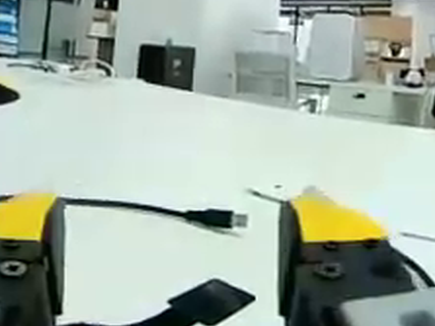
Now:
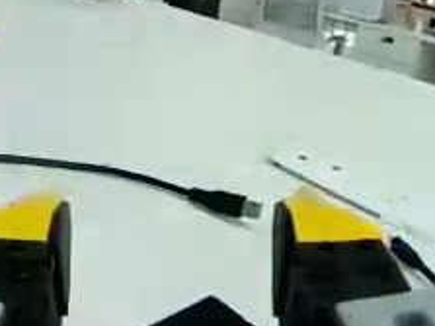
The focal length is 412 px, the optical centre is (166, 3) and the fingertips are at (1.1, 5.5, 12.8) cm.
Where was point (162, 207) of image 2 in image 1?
[160, 228]
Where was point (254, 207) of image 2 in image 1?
[241, 218]
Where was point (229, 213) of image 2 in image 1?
[220, 226]
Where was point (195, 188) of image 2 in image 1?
[190, 210]
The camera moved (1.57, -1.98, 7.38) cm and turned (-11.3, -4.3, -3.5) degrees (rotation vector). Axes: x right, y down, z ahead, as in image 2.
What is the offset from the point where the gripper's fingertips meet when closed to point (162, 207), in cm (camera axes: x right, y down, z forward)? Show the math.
Same point in image 1: (160, 228)
Lens distortion: too large to triangulate
Depth by eye ~ 25.5 cm
Right of the camera ~ -0.3 cm
Down from the camera ~ 13.9 cm
From the fingertips = (right, down, depth) - fingertips = (-0.3, 13.9, 25.5) - (1.1, 5.5, 12.8) = (-1.4, 8.4, 12.7) cm
Would closing now pinch that exact spot? no
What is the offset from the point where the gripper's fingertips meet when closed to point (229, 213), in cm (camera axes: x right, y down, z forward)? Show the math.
Same point in image 1: (220, 226)
Lens distortion: too large to triangulate
Depth by eye ~ 24.6 cm
Right of the camera ~ 4.2 cm
Down from the camera ~ 14.0 cm
From the fingertips = (right, down, depth) - fingertips = (4.2, 14.0, 24.6) - (1.1, 5.5, 12.8) = (3.1, 8.5, 11.8) cm
Would closing now pinch that exact spot? no
